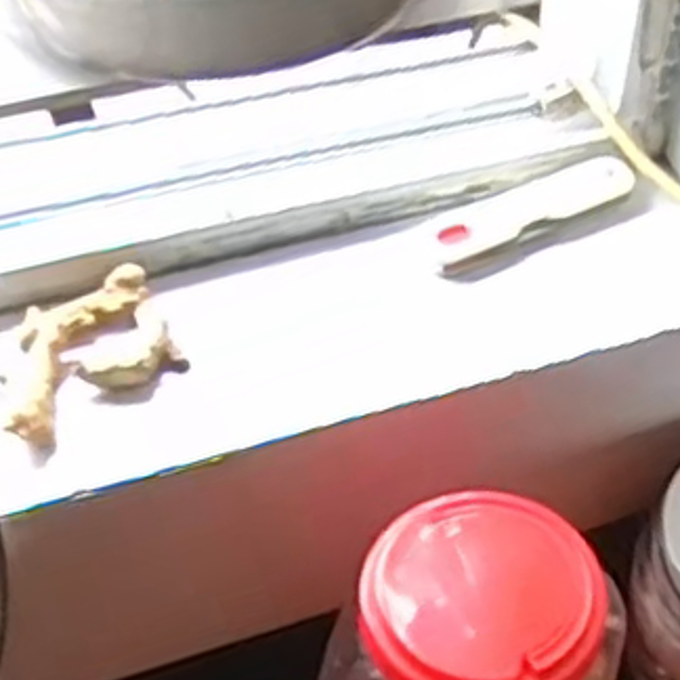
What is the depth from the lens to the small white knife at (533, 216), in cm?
54.9
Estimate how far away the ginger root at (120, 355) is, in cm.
49.1
